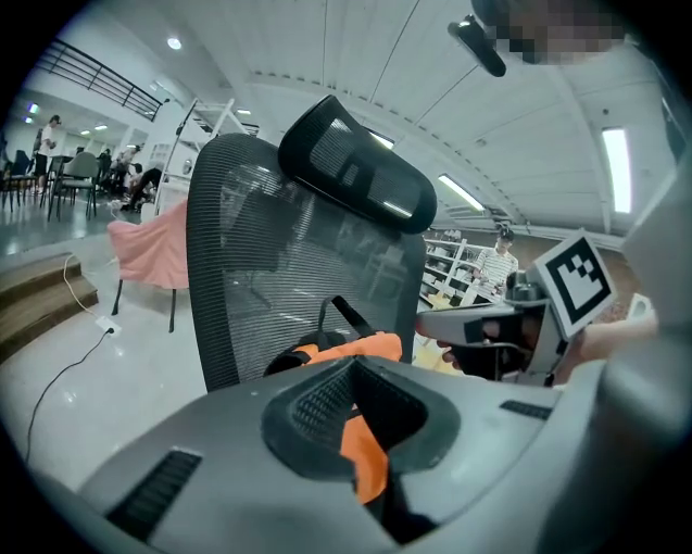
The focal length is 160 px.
(1) How far is it from the spot at (x=427, y=334) over to the spot at (x=405, y=217)? Report lengths in cm. Use a full sentence.
Solution: A straight line from the spot at (x=427, y=334) to the spot at (x=405, y=217) would be 27.7 cm long.
(2) What is the depth value of the spot at (x=473, y=219)? Report lengths in cm. Use a full sentence.
Solution: Judging by eye, the spot at (x=473, y=219) is 335.5 cm from the camera.
(3) The spot at (x=392, y=193) closer than 40 cm to the lens? (yes/no)
Solution: yes
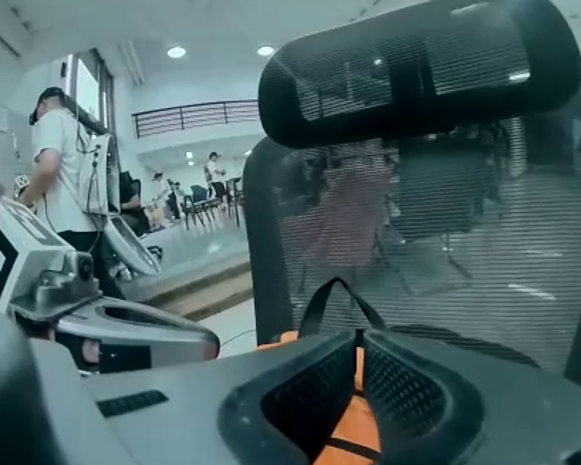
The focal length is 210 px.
(4) How far is it from the spot at (x=459, y=74) over to the spot at (x=424, y=115)? Report lengths in cm. Use a full sentence.
Solution: A straight line from the spot at (x=459, y=74) to the spot at (x=424, y=115) would be 6.0 cm long.
(5) What is the depth value of the spot at (x=424, y=115)? Report lengths in cm. Use a full sentence.
Solution: Judging by eye, the spot at (x=424, y=115) is 18.8 cm from the camera.
(6) The spot at (x=354, y=121) closer than 20 cm to the lens? (yes/no)
Solution: no
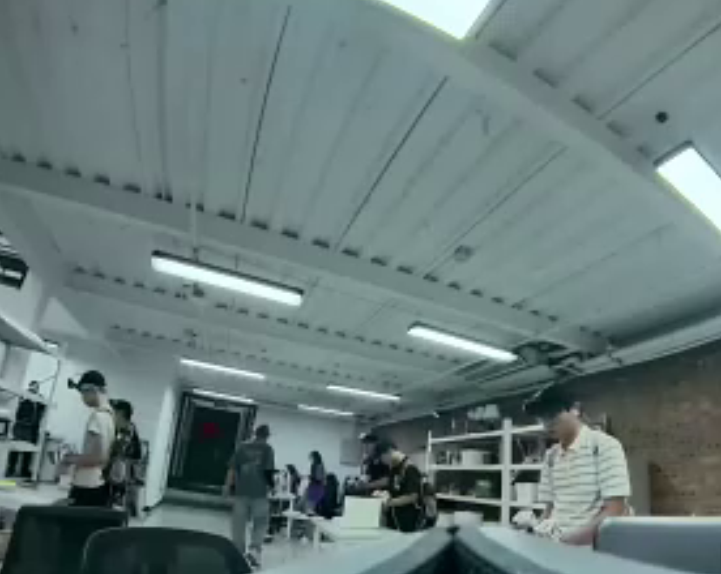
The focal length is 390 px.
(7) How far is it from the spot at (x=539, y=330) over to the spot at (x=118, y=238)? Report lengths in cm. Use a full sentence.
Solution: A straight line from the spot at (x=539, y=330) to the spot at (x=118, y=238) would be 403.5 cm long.
(8) What is the depth value of the spot at (x=662, y=507)? Report lengths in cm. Use a full sentence.
Solution: Judging by eye, the spot at (x=662, y=507) is 258.6 cm from the camera.
(9) The spot at (x=701, y=358) closer than 600 cm to the lens? (yes/no)
Solution: yes
